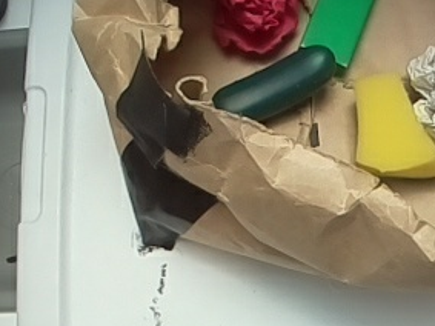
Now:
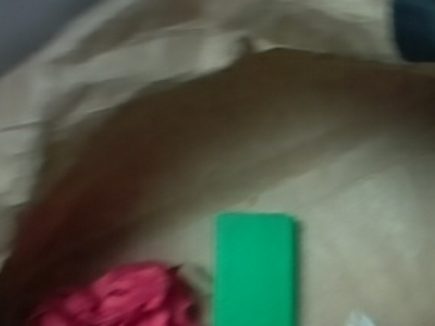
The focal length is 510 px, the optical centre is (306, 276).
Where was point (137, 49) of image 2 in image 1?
out of view
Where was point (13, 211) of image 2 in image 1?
out of view
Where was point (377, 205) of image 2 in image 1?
out of view
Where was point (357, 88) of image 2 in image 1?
out of view
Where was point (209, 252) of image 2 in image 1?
out of view
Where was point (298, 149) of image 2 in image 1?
out of view
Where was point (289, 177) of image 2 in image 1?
out of view
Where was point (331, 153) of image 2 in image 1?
out of view
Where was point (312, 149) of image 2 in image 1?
out of view
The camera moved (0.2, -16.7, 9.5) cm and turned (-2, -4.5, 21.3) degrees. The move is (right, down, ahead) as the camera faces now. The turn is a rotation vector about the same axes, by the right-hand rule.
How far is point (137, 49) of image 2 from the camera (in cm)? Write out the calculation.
In image 1: out of view, so can't triangulate
Estimated depth ≈ 11.1 cm
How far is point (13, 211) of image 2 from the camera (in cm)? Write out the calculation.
In image 1: out of view, so can't triangulate
Estimated depth ≈ 11.4 cm
